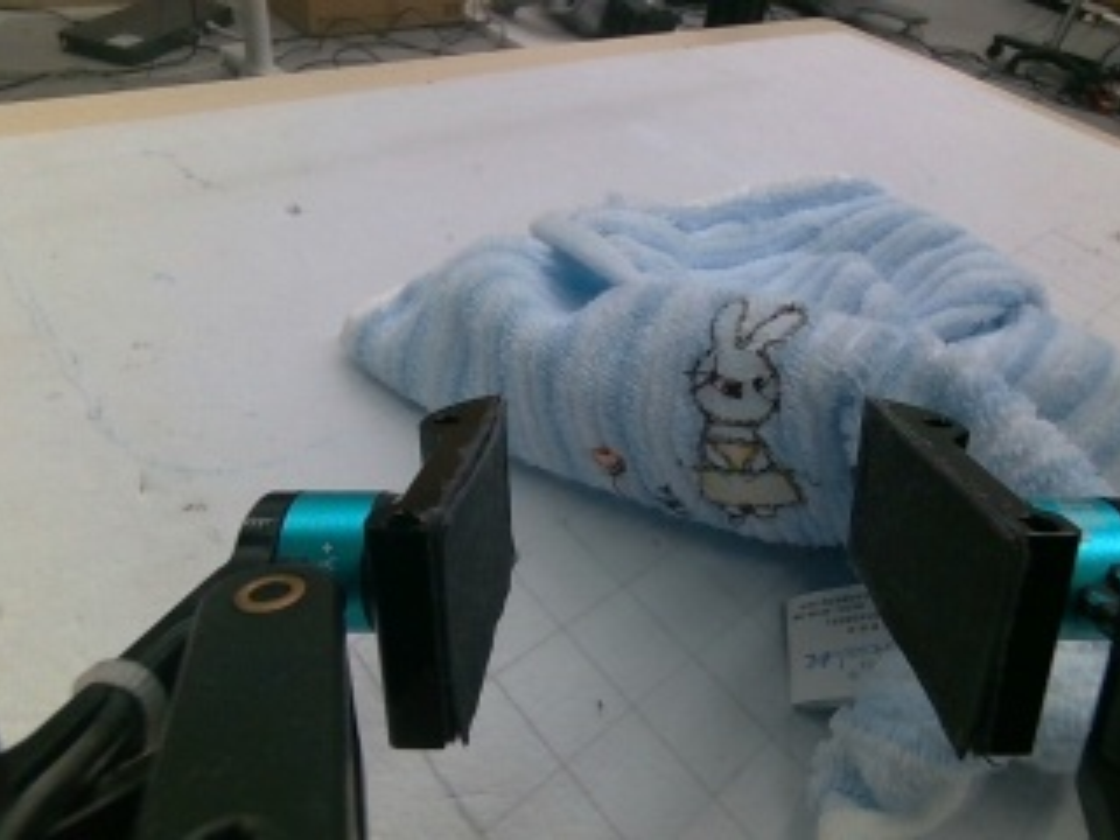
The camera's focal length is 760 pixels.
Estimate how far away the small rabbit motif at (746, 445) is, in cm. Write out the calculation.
True size: about 4.5 cm
Opposite edges: (745, 516), (749, 327)
Size in pixels = sqrt((749 - 745)^2 + (516 - 327)^2) = 189 px
Depth = focal length * true size / size in pixels = 760 * 4.5 / 189 = 18.1 cm
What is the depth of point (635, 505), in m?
0.205
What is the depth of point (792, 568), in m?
0.199
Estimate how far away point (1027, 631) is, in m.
0.070
